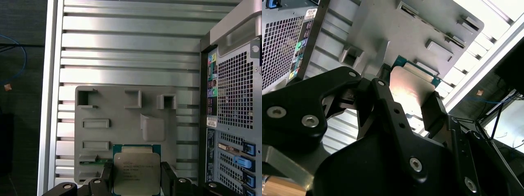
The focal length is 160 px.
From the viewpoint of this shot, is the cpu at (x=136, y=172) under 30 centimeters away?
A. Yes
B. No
A. Yes
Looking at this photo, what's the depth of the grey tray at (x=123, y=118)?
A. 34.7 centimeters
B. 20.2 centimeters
A. 34.7 centimeters
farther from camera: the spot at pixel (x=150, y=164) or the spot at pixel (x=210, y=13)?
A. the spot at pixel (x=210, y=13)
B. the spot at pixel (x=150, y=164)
A. the spot at pixel (x=210, y=13)
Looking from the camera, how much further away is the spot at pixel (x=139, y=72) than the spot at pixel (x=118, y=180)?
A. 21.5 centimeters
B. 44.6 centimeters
A. 21.5 centimeters
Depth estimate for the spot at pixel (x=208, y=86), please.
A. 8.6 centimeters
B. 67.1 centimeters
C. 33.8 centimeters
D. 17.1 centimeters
C. 33.8 centimeters
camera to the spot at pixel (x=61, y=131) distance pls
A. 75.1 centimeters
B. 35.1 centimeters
B. 35.1 centimeters
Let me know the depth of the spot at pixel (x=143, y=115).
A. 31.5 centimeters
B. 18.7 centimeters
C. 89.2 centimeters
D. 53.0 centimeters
A. 31.5 centimeters
